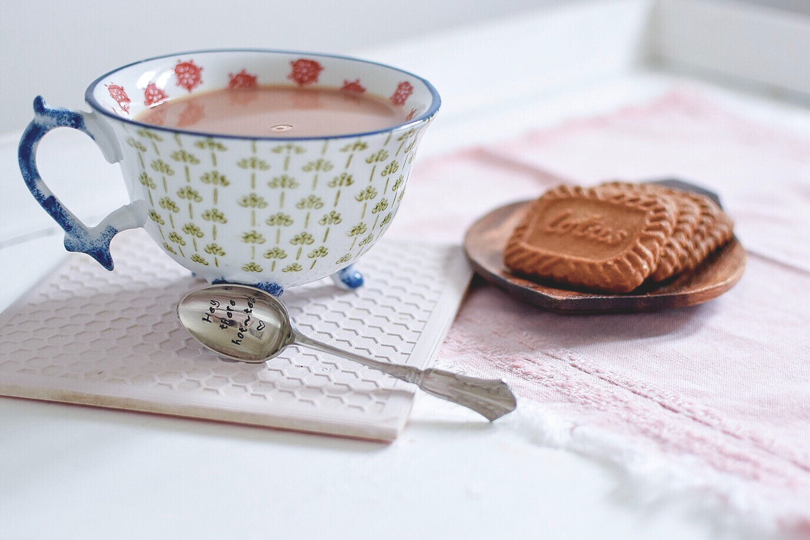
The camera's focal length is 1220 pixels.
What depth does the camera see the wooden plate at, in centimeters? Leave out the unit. 44.8
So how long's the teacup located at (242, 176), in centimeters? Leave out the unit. 12.9
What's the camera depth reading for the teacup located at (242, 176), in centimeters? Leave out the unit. 39.2
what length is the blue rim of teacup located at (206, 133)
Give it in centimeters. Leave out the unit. 11.8
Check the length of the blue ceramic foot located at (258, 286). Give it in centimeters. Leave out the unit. 2.6
